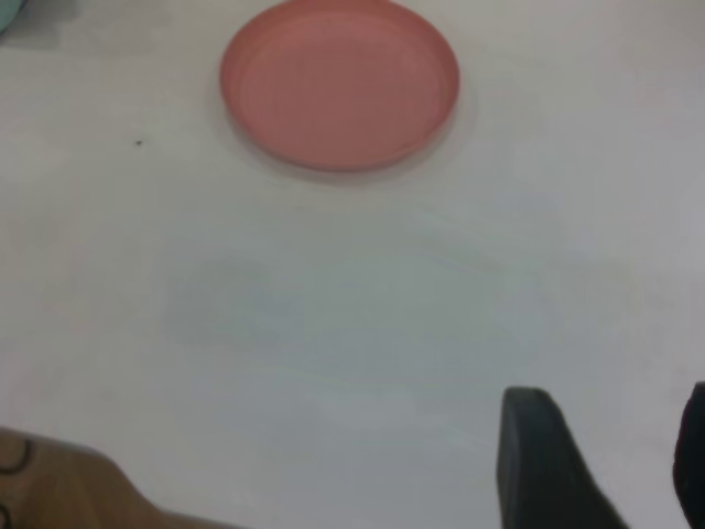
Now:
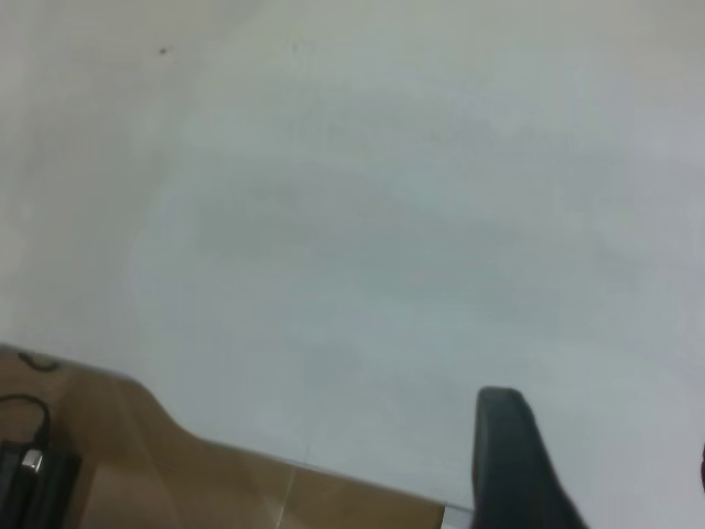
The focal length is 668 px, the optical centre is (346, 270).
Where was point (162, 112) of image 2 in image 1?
[136, 197]
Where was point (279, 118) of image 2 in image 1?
[247, 200]
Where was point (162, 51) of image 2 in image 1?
[138, 142]
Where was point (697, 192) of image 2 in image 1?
[638, 261]
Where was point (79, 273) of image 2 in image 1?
[50, 350]
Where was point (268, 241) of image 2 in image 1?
[236, 314]
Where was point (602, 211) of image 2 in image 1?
[551, 279]
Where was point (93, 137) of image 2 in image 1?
[68, 220]
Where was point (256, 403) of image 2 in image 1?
[223, 473]
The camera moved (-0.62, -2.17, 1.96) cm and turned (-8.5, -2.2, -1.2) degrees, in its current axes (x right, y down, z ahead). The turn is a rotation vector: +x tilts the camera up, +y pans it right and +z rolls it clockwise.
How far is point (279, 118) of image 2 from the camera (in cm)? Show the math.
In image 1: (247, 200)
Lens distortion: small
With the camera's turn undone = (247, 200) rotated by (8.5, 2.2, 1.2) degrees = (273, 96)
Disparity in y = 96 − 118 = -22 px
Pixels from centre = 96 − 270 = -174 px
Depth = (focal length × move down − pixels from centre × move ahead) / disparity = (668 × (-2.17) − (-174) × 1.96) / (-22) = (-1449.56 − (-341.04)) / (-22) = -1108.52 / (-22) = 50.4 cm
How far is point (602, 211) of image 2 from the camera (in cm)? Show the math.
In image 1: (551, 279)
Lens distortion: small
With the camera's turn undone = (551, 279) rotated by (8.5, 2.2, 1.2) degrees = (582, 184)
Disparity in y = 184 − 211 = -27 px
Pixels from centre = 184 − 270 = -86 px
Depth = (focal length × move down − pixels from centre × move ahead) / disparity = (668 × (-2.17) − (-86) × 1.96) / (-27) = (-1449.56 − (-168.56)) / (-27) = -1281 / (-27) = 47.4 cm
